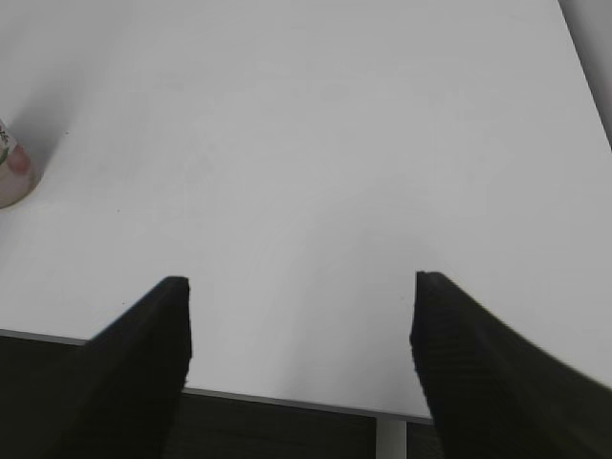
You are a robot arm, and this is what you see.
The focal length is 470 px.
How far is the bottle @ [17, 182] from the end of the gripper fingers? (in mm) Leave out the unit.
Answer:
366
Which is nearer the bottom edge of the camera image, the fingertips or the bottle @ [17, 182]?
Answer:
the fingertips
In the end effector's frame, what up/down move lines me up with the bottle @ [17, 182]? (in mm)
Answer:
down by 66
